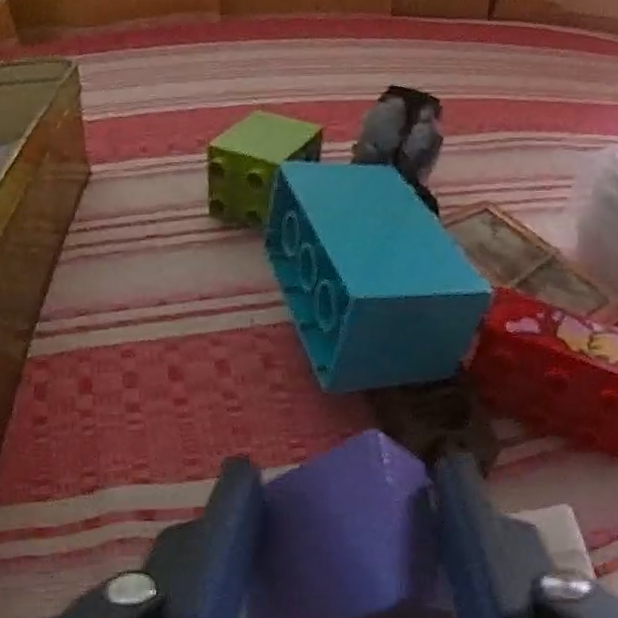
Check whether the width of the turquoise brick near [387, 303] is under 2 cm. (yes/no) no
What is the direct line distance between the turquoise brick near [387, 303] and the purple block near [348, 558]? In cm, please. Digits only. 6.0
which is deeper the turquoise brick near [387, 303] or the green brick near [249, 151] green brick
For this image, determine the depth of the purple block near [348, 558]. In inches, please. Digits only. 3.9
